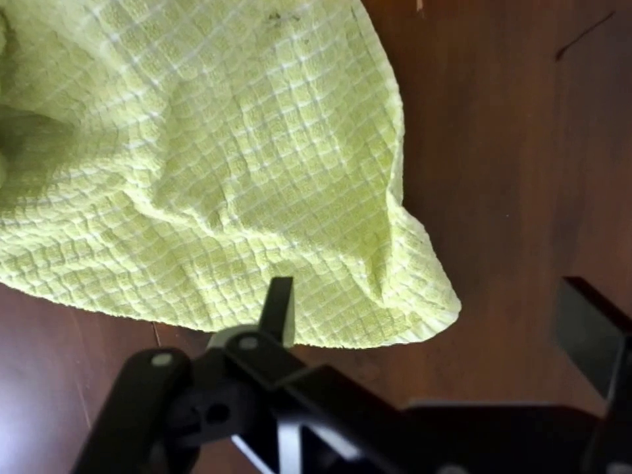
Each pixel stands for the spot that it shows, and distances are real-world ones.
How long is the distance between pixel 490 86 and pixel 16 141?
25.1cm

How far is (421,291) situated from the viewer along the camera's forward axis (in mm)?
264

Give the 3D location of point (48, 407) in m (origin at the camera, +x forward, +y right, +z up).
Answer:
(0.362, -0.196, -0.125)

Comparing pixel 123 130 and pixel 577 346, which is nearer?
pixel 577 346

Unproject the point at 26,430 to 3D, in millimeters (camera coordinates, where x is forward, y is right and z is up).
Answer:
(372, -218, -146)

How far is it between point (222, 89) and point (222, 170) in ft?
0.136

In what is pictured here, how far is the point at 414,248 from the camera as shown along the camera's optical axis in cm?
25.1

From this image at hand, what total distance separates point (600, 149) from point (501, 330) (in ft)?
0.413

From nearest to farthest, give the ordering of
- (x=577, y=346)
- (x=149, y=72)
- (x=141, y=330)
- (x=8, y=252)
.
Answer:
1. (x=577, y=346)
2. (x=149, y=72)
3. (x=8, y=252)
4. (x=141, y=330)

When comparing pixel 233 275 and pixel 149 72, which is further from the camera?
pixel 233 275

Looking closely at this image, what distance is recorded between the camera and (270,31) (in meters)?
0.230

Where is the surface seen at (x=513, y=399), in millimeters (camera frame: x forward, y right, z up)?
(331, 138, -113)

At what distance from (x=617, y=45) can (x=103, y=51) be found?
0.829 ft

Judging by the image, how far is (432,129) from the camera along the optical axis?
0.270m

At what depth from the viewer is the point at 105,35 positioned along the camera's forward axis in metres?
0.199

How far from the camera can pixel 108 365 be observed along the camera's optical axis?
0.345m

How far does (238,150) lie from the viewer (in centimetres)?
25.0

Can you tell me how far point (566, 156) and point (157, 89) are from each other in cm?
22.0

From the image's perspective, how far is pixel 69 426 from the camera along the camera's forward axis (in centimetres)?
36.8

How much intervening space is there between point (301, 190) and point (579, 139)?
0.160 m

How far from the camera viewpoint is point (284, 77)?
0.238 metres

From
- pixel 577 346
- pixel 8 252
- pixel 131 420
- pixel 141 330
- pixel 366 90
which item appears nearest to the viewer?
pixel 131 420

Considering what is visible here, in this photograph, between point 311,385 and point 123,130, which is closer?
point 311,385
